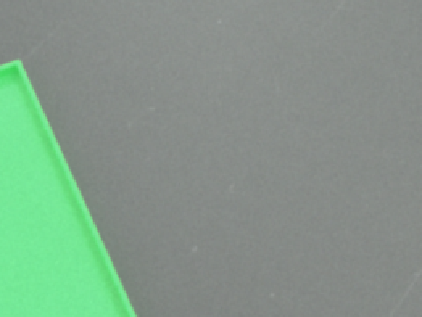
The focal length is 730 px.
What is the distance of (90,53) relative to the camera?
1.676ft

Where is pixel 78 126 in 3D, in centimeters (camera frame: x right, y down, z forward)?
(-8.8, -2.1, 47.9)

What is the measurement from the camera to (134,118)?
1.590ft

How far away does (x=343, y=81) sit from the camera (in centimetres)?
50.7

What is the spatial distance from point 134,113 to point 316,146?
0.399ft

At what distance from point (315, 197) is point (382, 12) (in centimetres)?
16.3

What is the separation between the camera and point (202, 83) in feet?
1.646

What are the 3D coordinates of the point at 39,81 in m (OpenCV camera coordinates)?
(-0.118, -0.053, 0.497)

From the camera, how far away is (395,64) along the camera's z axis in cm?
51.6

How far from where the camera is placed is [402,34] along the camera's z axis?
0.531m

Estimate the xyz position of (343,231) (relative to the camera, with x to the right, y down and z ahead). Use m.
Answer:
(0.081, 0.044, 0.449)

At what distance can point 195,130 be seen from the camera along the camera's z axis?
0.481 meters

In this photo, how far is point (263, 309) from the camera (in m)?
0.420

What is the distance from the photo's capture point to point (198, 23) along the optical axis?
1.735 feet
